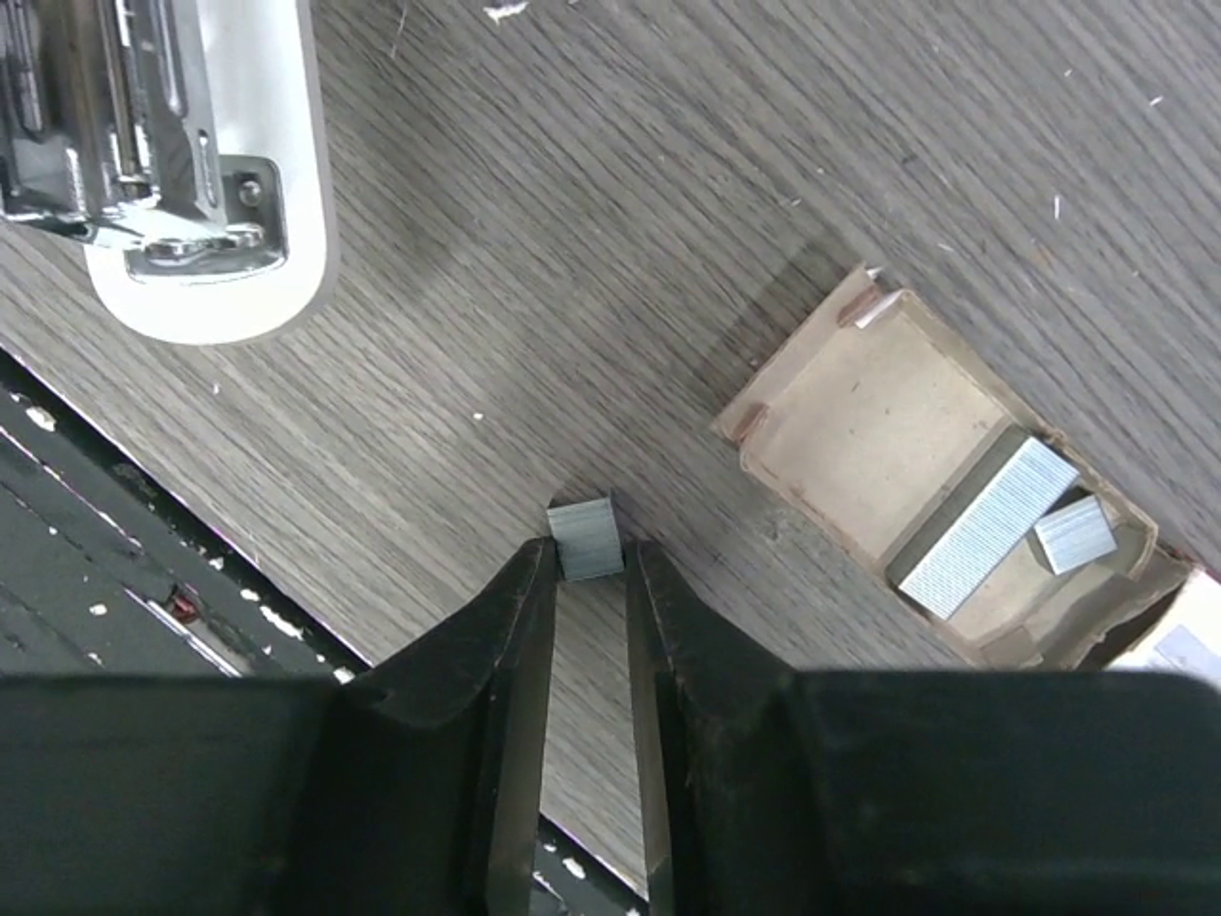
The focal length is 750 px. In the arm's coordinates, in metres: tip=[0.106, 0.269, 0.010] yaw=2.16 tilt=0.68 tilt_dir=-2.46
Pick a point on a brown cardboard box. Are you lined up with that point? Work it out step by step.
Brown cardboard box: at (874, 409)
Spot straight below the gripper: (589, 556)
Gap right in the image: about 0.053 m
Gap up in the image: about 0.029 m
Image right, in the arm's axes = (cos(yaw), sin(yaw)) = (cos(2.16), sin(2.16)) = (-0.556, 0.831)
Image up, in the arm's axes = (-sin(yaw), cos(yaw)) = (-0.831, -0.556)
Move = gap right * image right + gap up * image up = 0.053 * (-0.556, 0.831) + 0.029 * (-0.831, -0.556) = (-0.054, 0.028) m
Target = tip + move = (0.106, 0.269) + (-0.054, 0.028) = (0.052, 0.297) m
Length of the move = sqrt((-0.054)^2 + 0.028^2) = 0.061 m
Lined up (within 0.02 m)? 0.061 >= 0.02, so no
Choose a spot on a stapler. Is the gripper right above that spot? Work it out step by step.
Stapler: at (163, 134)
Spot straight below the gripper: (589, 556)
Gap right in the image: about -0.038 m
Gap up in the image: about 0.065 m
Image right, in the arm's axes = (cos(yaw), sin(yaw)) = (cos(2.16), sin(2.16)) = (-0.556, 0.831)
Image up, in the arm's axes = (-sin(yaw), cos(yaw)) = (-0.831, -0.556)
Move = gap right * image right + gap up * image up = -0.038 * (-0.556, 0.831) + 0.065 * (-0.831, -0.556) = (-0.033, -0.068) m
Target = tip + move = (0.106, 0.269) + (-0.033, -0.068) = (0.073, 0.201) m
Length of the move = sqrt((-0.033)^2 + (-0.068)^2) = 0.076 m
Lined up (within 0.02 m)? 0.076 >= 0.02, so no
